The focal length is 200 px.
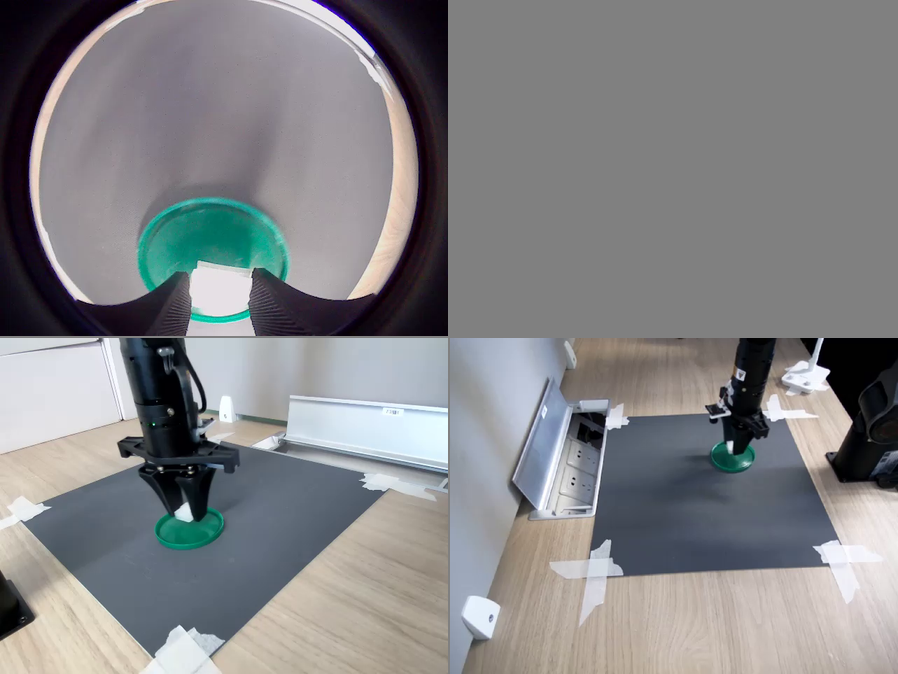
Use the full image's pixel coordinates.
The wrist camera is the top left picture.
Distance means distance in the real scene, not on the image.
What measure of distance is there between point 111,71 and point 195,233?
135mm

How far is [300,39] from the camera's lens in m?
0.11

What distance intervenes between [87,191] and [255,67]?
0.446 ft

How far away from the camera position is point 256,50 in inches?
4.18

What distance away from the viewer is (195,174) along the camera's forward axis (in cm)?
10.0

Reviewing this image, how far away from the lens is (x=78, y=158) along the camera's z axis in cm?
9.7

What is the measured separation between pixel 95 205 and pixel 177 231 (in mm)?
61

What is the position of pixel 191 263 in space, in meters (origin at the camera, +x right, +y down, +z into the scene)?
(-0.018, 0.048, 0.093)

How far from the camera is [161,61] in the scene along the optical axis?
0.10 m

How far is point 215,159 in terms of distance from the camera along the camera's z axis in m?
0.10

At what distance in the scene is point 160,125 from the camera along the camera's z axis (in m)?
0.10

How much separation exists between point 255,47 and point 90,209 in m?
0.16

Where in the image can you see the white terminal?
[220, 285]

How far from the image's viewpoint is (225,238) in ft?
0.31

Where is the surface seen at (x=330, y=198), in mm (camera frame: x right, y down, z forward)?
(62, 15, 101)
